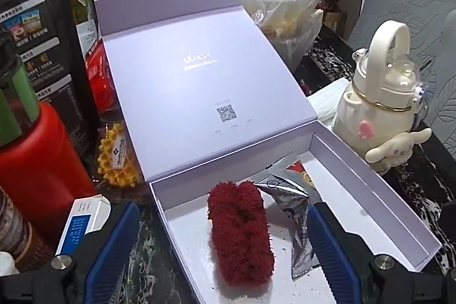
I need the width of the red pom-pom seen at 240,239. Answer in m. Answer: 0.049 meters.
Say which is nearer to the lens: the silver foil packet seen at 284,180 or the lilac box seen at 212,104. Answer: The silver foil packet.
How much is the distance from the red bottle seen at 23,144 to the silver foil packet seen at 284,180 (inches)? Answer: 9.6 inches.
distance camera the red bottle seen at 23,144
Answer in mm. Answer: 195 millimeters.
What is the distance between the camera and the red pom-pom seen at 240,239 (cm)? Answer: 22.4 centimeters.
